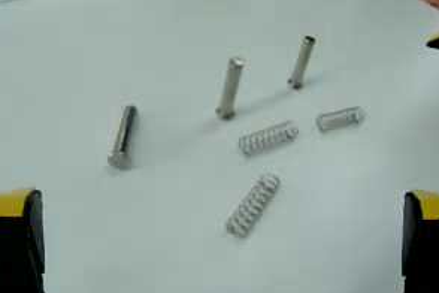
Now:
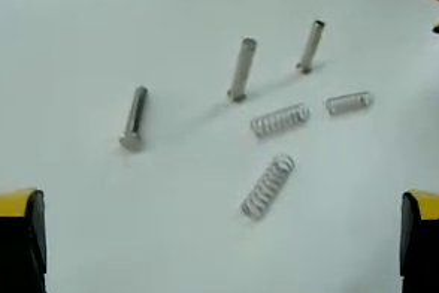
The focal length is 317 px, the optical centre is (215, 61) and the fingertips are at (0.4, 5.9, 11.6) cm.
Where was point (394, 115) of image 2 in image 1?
[386, 131]
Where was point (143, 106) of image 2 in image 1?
[132, 125]
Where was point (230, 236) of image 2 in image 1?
[216, 254]
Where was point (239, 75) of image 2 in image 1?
[227, 93]
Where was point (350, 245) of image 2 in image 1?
[337, 262]
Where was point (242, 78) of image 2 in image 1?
[230, 96]
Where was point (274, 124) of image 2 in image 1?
[261, 142]
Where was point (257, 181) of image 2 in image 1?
[243, 200]
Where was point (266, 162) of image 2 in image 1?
[252, 180]
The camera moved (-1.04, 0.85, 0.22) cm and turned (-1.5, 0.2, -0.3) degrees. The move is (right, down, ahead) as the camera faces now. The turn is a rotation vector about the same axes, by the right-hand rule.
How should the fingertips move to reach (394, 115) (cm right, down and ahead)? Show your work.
Same point in image 1: (386, 131)
Lens distortion: too large to triangulate
Depth by eye ≈ 29.1 cm
Right of the camera ≈ 18.9 cm
Down from the camera ≈ 5.7 cm
From the fingertips = (right, down, depth) - fingertips = (18.9, 5.7, 29.1) - (0.4, 5.9, 11.6) = (18.5, -0.2, 17.5) cm
Between the fingers? no
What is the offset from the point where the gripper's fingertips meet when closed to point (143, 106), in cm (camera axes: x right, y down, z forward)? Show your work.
Same point in image 1: (132, 125)
Lens distortion: too large to triangulate
Depth by eye ≈ 25.2 cm
Right of the camera = (x - centre x) * depth / focal length = (143 - 215) * 25.2 / 317 = -5.7 cm
Down from the camera = (y - centre y) * depth / focal length = (106 - 61) * 25.2 / 317 = 3.6 cm
From the fingertips = (right, down, depth) - fingertips = (-5.7, 3.6, 25.2) - (0.4, 5.9, 11.6) = (-6.1, -2.3, 13.6) cm
Between the fingers? no
